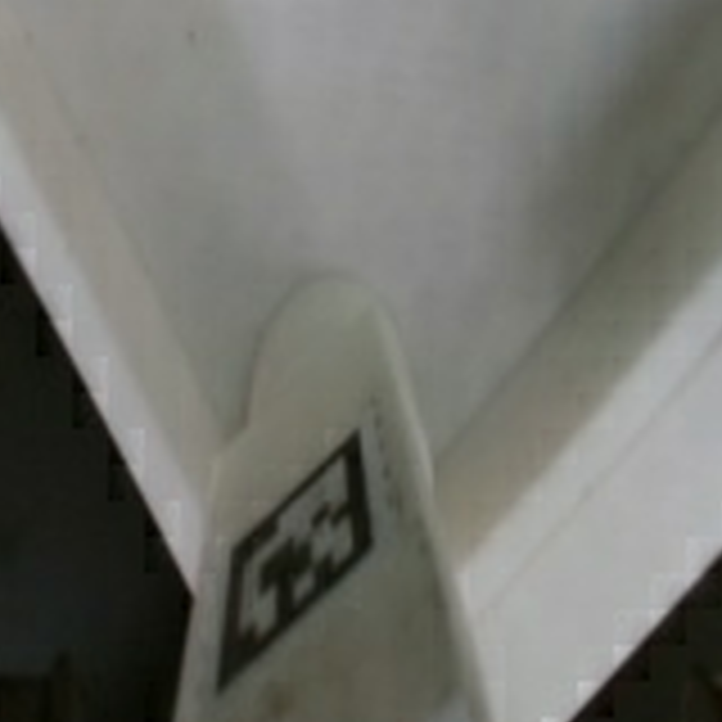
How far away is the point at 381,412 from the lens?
97 mm

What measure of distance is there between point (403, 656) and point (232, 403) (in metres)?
0.087

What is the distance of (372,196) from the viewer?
5.56 inches

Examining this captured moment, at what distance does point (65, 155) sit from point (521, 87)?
86 millimetres

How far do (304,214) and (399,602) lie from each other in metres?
0.078

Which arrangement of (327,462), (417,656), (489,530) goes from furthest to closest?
(489,530) > (327,462) > (417,656)

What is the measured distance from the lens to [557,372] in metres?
0.139

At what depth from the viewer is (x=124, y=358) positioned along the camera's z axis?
114mm

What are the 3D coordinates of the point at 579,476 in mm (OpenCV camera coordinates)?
(38, 11, 127)

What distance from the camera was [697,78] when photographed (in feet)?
0.471

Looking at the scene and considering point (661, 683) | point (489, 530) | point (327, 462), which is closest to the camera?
point (327, 462)

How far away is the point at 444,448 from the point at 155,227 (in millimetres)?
65

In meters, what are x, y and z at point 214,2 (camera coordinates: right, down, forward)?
(-0.027, -0.038, 0.132)

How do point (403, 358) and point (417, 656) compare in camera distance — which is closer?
point (417, 656)

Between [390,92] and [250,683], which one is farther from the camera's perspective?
[390,92]

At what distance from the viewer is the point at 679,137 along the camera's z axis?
5.72 inches

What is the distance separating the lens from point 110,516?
14.9 centimetres

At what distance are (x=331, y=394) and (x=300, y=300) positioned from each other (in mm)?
31

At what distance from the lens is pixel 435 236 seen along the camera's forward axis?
0.144m

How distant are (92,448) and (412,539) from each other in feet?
0.306

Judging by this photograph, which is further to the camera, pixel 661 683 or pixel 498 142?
pixel 661 683

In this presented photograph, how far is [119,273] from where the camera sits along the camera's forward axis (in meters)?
0.128

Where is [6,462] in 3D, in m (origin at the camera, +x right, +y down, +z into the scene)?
(-0.073, 0.012, 0.144)
